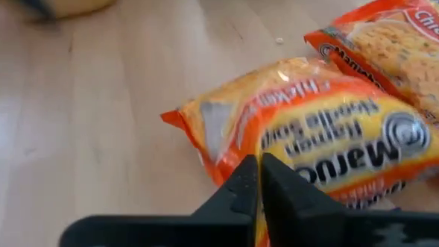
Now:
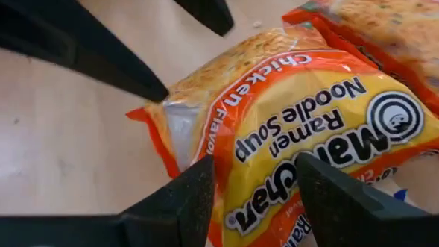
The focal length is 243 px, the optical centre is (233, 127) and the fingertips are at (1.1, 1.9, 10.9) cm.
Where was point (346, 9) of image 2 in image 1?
[361, 39]
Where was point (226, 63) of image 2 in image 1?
[258, 77]
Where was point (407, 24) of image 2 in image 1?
[412, 60]
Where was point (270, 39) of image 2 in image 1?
[295, 65]
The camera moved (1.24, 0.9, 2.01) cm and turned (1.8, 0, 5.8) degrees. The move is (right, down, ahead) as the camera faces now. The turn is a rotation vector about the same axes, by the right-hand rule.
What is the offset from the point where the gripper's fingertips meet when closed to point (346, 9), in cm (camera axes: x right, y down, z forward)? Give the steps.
Same point in image 1: (361, 39)
Lens distortion: small
With the camera's turn undone = (361, 39) rotated by (-1.8, 0, -5.8) degrees = (350, 35)
Shift in y = 35 - 9 = 26 px
Pixels from centre = 35 - 127 = -92 px
Depth = (focal length × move down - pixels from centre × move ahead) / shift = (243 × 0.9 - (-92) × 2.01) / 26 = (218.7 - (-184.92)) / 26 = 403.62 / 26 = 15.5 cm
Right of the camera = (x - centre x) × depth / focal length = (346 - 233) × 15.5 / 243 = 7.2 cm
Down from the camera = (y - centre y) × depth / focal length = (9 - 127) × 15.5 / 243 = -7.5 cm
From the fingertips = (right, down, depth) - fingertips = (7.2, -7.5, 15.5) - (1.1, 1.9, 10.9) = (6.1, -9.4, 4.6) cm
Would the fingertips close on that exact spot? no
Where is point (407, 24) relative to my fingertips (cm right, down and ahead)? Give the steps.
Same point in image 1: (412, 60)
Lens distortion: small
With the camera's turn undone = (412, 60) rotated by (-1.8, 0, -5.8) degrees = (403, 51)
Shift in y = 51 - 24 = 27 px
Pixels from centre = 51 - 127 = -76 px
Depth = (focal length × move down - pixels from centre × move ahead) / shift = (243 × 0.9 - (-76) × 2.01) / 27 = (218.7 - (-152.76)) / 27 = 371.46 / 27 = 13.8 cm
Right of the camera = (x - centre x) × depth / focal length = (407 - 233) × 13.8 / 243 = 9.9 cm
Down from the camera = (y - centre y) × depth / focal length = (24 - 127) × 13.8 / 243 = -5.8 cm
From the fingertips = (right, down, depth) - fingertips = (9.9, -5.8, 13.8) - (1.1, 1.9, 10.9) = (8.8, -7.7, 2.9) cm
Would the fingertips close on that exact spot? no
